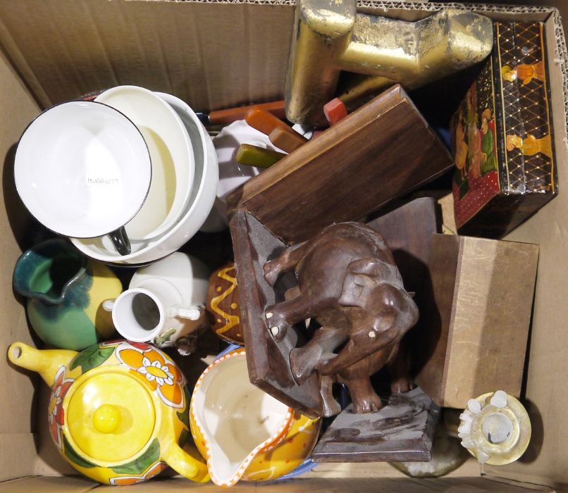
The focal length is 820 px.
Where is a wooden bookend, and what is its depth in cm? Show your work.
Pixel: (347, 170)
Opposite edges: (231, 208), (430, 129)
Span in pixels = √((430 - 231)² + (208 - 129)²) = 214 px
Actual span ≈ 14.3 cm
Depth = focal length · actual span / span in pixels = 820 · 14.3 / 214 = 54.8 cm
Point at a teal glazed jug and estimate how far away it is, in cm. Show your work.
Pixel: (66, 295)
Opposite edges: (34, 247), (97, 341)
Span in pixels = √((97 - 34)² + (341 - 247)²) = 113 px
Actual span ≈ 8.3 cm
Depth = focal length · actual span / span in pixels = 820 · 8.3 / 113 = 60.2 cm
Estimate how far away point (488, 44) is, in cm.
53.3
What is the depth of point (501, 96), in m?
0.538
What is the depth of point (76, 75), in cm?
61.4
